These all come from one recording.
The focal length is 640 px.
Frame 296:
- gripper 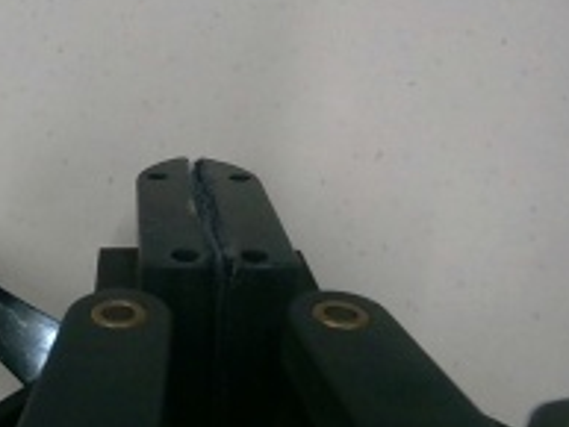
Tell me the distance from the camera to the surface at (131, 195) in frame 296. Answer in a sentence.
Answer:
It's roughly 0.110 m from the lens.
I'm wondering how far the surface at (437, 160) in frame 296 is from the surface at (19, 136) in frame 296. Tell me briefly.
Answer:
Approximately 0.074 m.
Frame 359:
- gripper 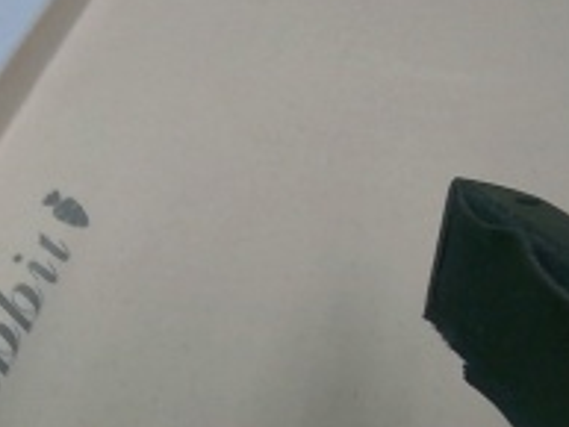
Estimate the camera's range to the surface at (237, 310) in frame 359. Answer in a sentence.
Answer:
The depth is 0.162 m.
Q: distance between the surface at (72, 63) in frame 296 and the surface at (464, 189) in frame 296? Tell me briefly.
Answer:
Around 0.073 m, point to point.
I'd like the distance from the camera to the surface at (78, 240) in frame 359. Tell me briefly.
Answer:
Approximately 0.181 m.
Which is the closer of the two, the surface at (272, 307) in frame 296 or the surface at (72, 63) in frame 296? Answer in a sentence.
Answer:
I'd say the surface at (272, 307) in frame 296.
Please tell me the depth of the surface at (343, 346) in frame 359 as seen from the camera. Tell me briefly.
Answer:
Roughly 0.154 m from the viewpoint.
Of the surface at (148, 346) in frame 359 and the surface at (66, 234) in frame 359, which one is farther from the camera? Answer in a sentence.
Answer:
That's the surface at (66, 234) in frame 359.
